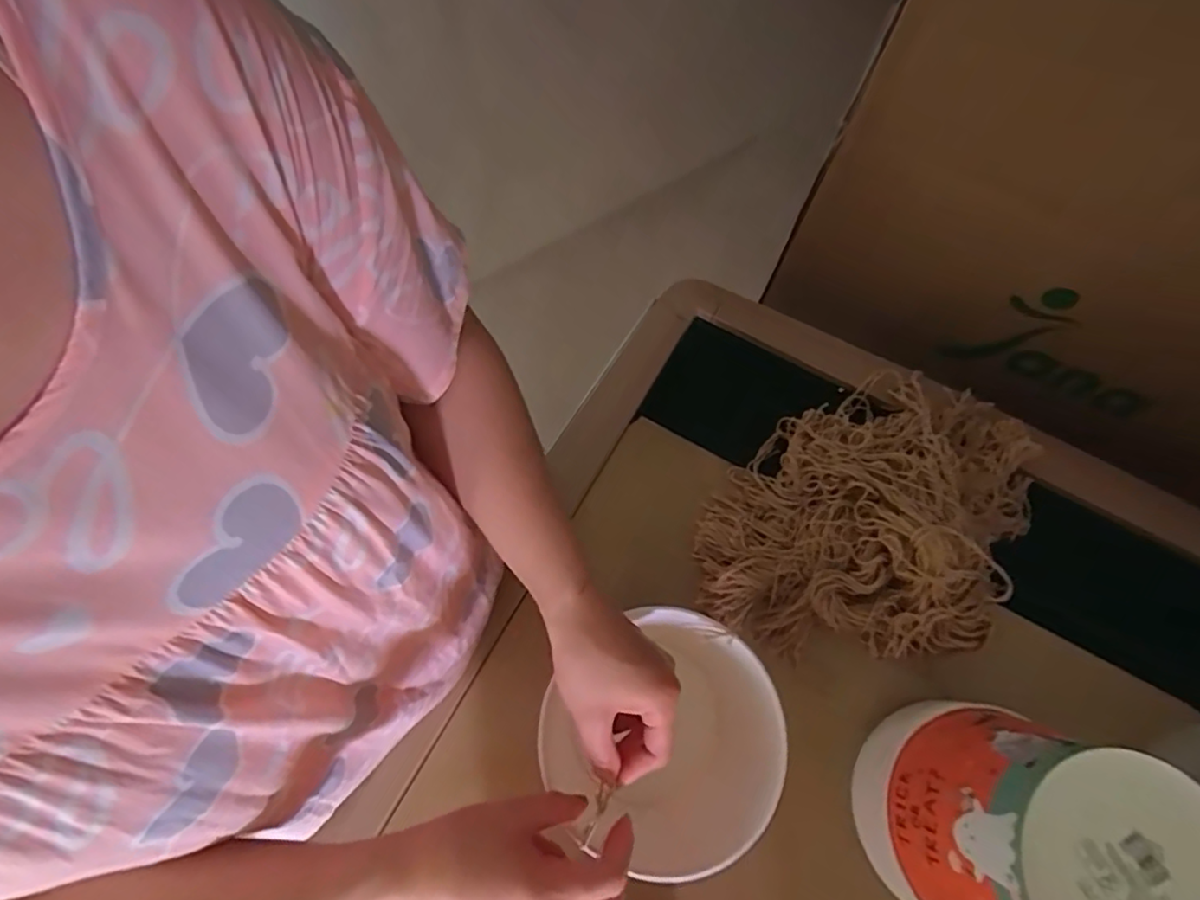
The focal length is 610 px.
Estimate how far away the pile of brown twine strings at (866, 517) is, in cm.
55.1
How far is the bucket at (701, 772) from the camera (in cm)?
46.2
